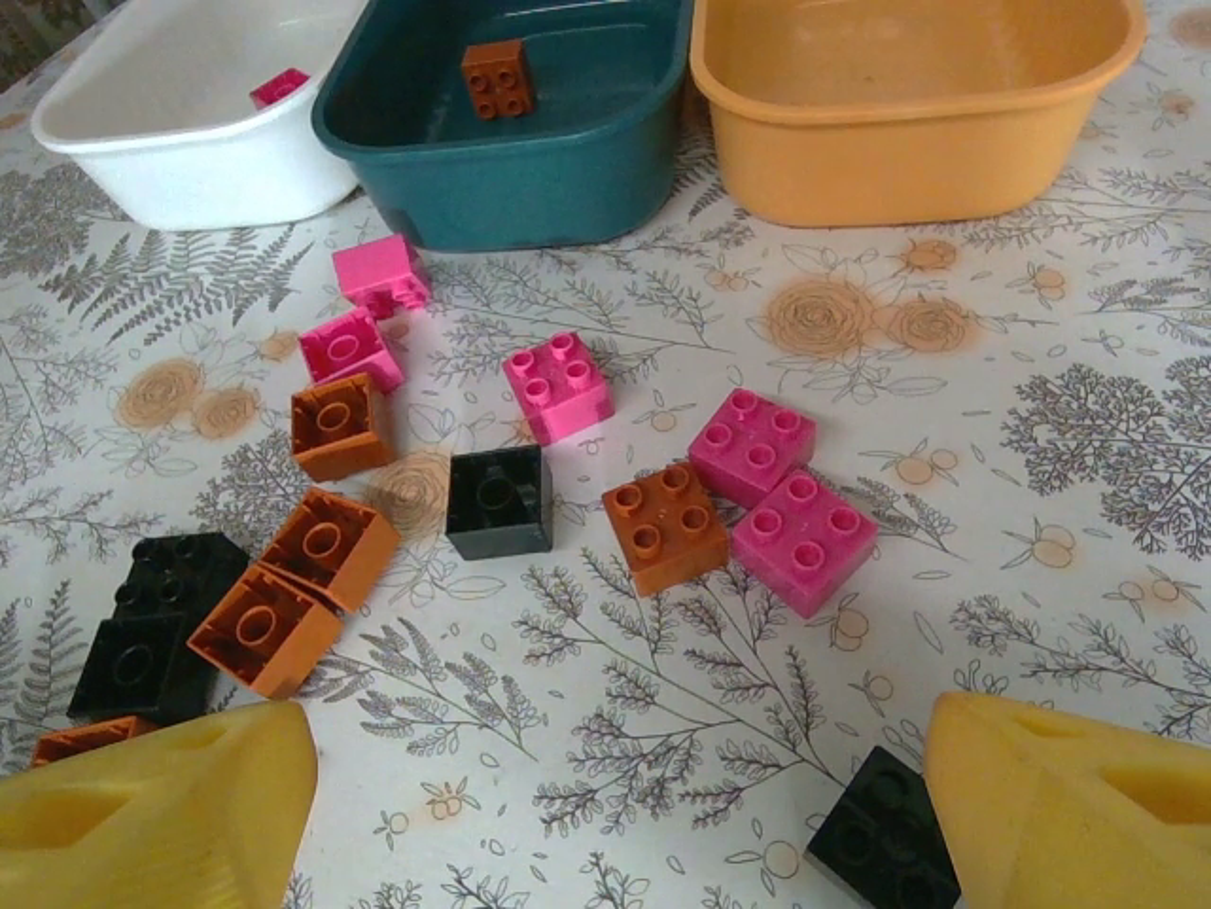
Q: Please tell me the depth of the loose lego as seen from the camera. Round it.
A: That's 27 centimeters.
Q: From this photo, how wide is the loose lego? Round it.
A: It measures about 3 centimeters.
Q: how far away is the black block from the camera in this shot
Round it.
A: The black block sits about 17 centimeters away.
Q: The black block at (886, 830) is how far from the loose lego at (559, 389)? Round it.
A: Estimated: 17 centimeters.
